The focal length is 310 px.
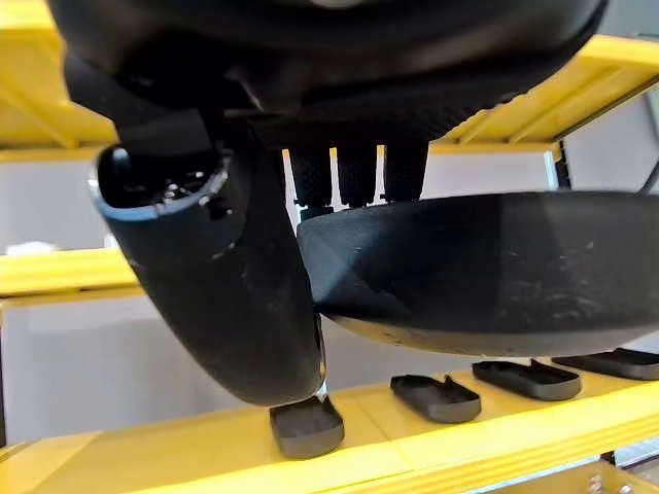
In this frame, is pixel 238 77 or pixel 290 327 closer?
pixel 238 77

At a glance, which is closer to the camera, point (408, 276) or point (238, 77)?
point (238, 77)

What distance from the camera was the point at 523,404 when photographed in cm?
48.5

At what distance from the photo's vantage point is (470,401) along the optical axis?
0.461m

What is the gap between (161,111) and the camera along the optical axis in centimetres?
4.9

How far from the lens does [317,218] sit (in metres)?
0.093

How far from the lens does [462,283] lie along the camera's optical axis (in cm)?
6.6

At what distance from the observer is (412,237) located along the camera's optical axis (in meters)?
0.071

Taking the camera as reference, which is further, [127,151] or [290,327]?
[290,327]

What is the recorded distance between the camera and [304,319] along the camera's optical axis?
0.078 metres

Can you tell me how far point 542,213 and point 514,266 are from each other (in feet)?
0.037

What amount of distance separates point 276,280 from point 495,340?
47mm

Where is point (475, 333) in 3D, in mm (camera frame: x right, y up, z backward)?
(30, -16, -64)

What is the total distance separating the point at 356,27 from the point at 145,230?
44mm

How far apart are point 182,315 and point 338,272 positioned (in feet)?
0.126

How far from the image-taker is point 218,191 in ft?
0.165

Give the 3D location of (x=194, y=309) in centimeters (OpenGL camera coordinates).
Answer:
(-2.7, -1.1, -6.3)

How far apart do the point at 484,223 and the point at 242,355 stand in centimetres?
6.1

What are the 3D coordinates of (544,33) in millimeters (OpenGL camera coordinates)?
(31, 32, -44)

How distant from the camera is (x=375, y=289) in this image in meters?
0.076

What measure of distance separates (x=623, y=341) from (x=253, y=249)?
7.7 centimetres
